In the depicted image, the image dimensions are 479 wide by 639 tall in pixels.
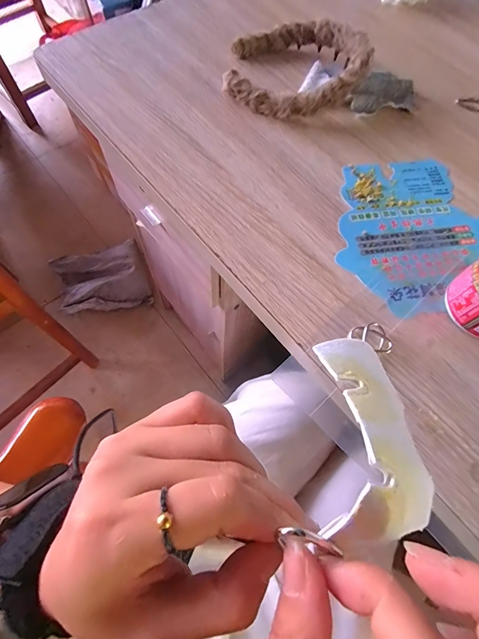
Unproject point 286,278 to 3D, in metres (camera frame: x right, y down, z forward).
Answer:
(0.041, -0.036, 0.303)

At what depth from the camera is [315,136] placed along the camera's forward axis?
376 millimetres

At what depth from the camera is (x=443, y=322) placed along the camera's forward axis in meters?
0.298

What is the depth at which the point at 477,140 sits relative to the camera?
38.8 centimetres

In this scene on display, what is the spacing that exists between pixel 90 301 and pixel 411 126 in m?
0.915

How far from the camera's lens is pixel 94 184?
126.9 centimetres

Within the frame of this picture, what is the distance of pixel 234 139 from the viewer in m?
0.366

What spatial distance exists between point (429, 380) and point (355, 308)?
3.19 inches

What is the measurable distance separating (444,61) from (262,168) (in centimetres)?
31.3

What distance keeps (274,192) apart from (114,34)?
310 mm

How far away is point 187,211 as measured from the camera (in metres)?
0.322

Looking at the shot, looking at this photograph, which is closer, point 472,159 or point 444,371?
point 444,371

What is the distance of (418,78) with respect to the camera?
1.365 ft

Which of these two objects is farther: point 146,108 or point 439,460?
point 146,108

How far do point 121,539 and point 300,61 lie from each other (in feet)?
1.722

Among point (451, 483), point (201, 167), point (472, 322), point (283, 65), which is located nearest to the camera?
point (451, 483)

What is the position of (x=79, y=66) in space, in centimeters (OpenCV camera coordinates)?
(-18.8, -29.8, 40.7)

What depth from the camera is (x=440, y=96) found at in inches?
16.08

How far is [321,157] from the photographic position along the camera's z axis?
363 mm

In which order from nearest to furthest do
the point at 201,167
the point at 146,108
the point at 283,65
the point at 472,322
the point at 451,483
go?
the point at 451,483, the point at 472,322, the point at 201,167, the point at 146,108, the point at 283,65

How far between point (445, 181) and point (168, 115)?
0.303 meters

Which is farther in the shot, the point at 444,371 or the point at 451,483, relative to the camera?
the point at 444,371

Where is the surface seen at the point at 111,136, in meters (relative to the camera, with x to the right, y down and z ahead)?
(-0.133, -0.190, 0.360)
